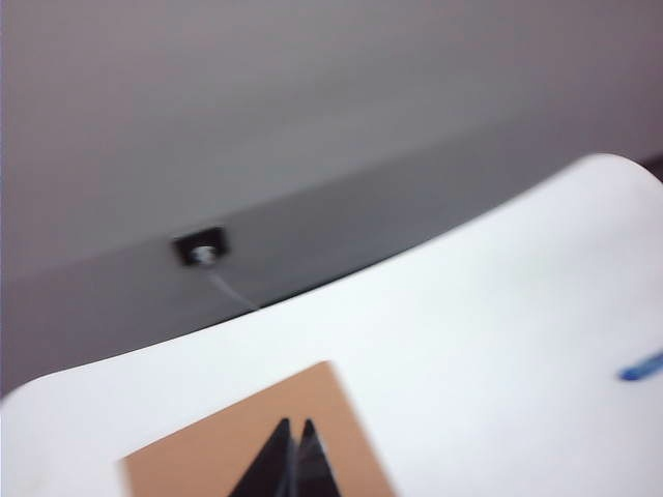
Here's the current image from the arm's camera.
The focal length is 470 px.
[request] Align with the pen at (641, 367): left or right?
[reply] right
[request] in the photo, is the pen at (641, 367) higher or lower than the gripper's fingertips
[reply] higher
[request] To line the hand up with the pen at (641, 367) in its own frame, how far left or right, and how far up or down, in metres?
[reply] right by 0.277 m and down by 0.217 m
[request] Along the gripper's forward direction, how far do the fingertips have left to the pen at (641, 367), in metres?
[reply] 0.257 m
